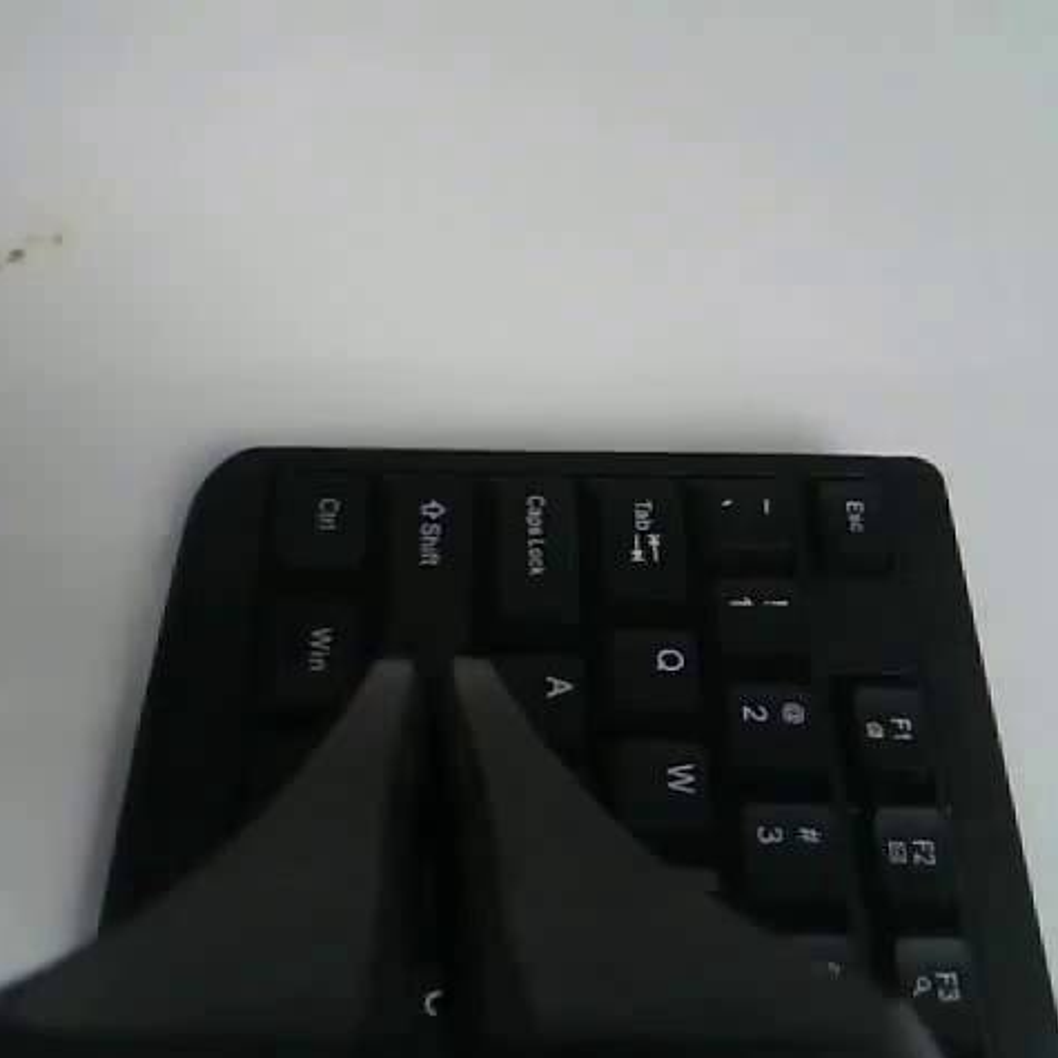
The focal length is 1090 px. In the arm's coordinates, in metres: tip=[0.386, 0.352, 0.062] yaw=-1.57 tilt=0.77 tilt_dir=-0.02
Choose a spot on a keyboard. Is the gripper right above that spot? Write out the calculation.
Keyboard: at (738, 640)
Where the gripper would land: (404, 860)
Gap right in the picture ≈ 0.056 m
Gap up in the picture ≈ 0.035 m
Picture right, in the arm's axes = (cos(yaw), sin(yaw)) = (cos(-1.57), sin(-1.57)) = (0.001, -1.000)
Picture up, in the arm's axes = (-sin(yaw), cos(yaw)) = (1.000, 0.001)
Move = gap right * picture right + gap up * picture up = 0.056 * (0.001, -1.000) + 0.035 * (1.000, 0.001) = (0.035, -0.056) m
Target = tip + move = (0.386, 0.352) + (0.035, -0.056) = (0.421, 0.296) m
Distance to move = sqrt(0.035^2 + (-0.056)^2) = 0.066 m
Lined up (within 0.02 m)? 0.066 >= 0.02, so no
